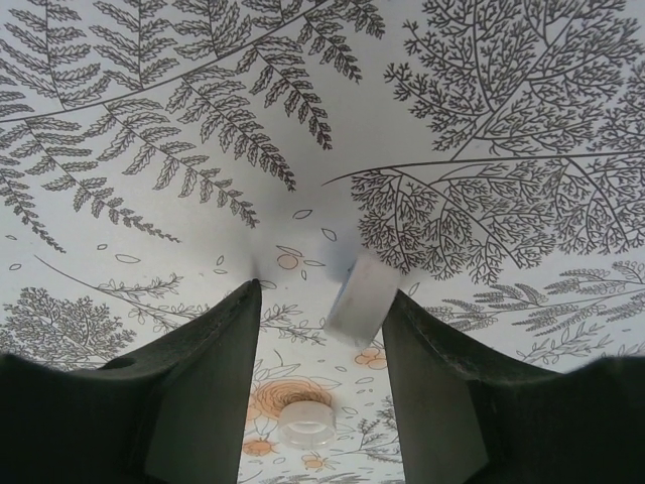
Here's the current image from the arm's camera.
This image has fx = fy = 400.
**Question:** Range to the white cap at (361, 300)? Answer in cm. Digits only.
**Answer:** 13.7

**Question:** the depth at the point at (318, 228)? Answer in cm. Digits only.
**Answer:** 13.6

**Question:** At what distance from the camera does the point at (579, 42) appear? Answer in cm. Digits only.
**Answer:** 10.0

